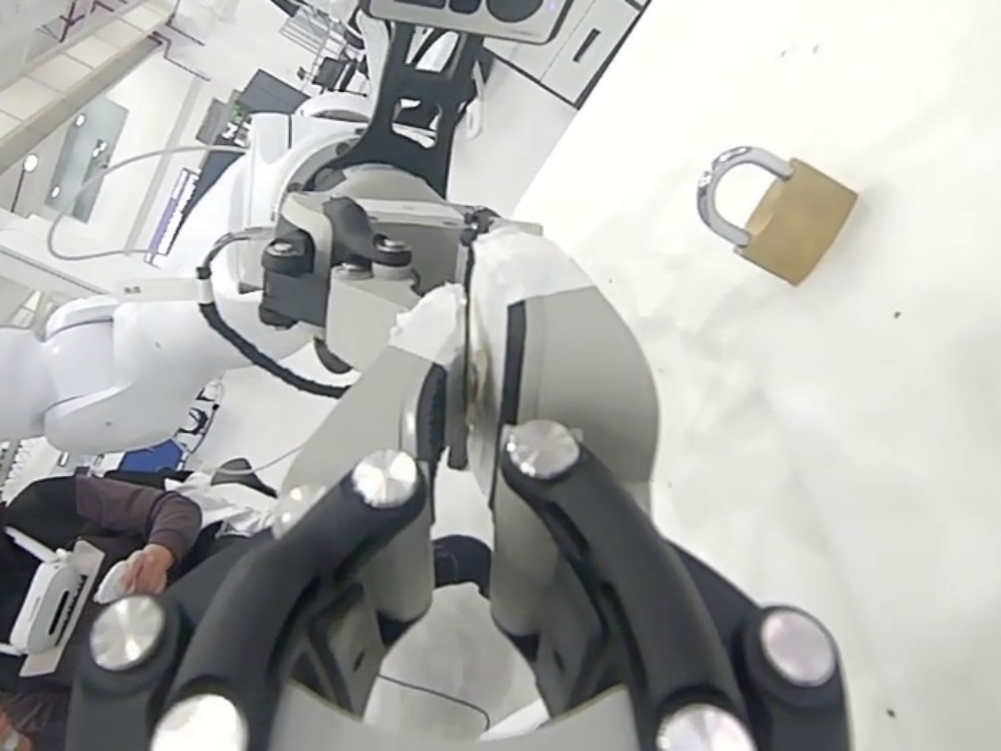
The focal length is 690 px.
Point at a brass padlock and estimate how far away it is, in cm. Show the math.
Pixel: (794, 225)
Opposite edges: (742, 254), (796, 161)
Apparent size = √((796 − 742)² + (254 − 161)²) = 108 px
Real size ≈ 4.1 cm
Distance = focal length × real size ÷ apparent size = 690 × 4.1 ÷ 108 = 26.2 cm
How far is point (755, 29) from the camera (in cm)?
38.4
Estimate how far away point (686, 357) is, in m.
0.322
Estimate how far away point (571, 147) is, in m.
0.546
